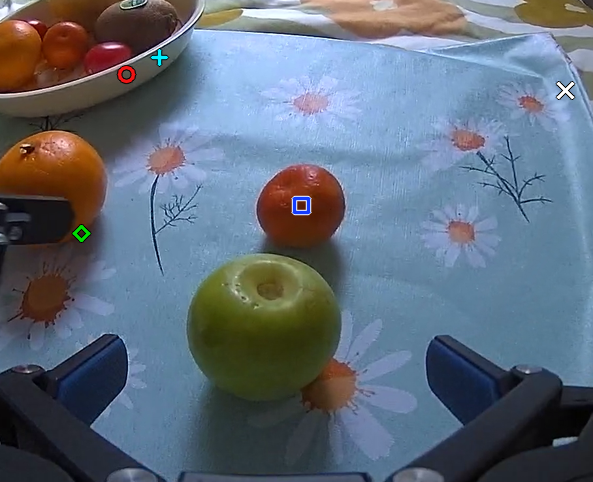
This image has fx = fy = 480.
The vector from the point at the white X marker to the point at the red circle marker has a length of 29.7 centimetres.
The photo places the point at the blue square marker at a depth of 20.3 centimetres.
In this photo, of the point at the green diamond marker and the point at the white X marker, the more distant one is the point at the white X marker.
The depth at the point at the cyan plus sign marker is 28.6 centimetres.
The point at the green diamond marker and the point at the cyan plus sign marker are 12.8 centimetres apart.
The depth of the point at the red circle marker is 27.4 centimetres.
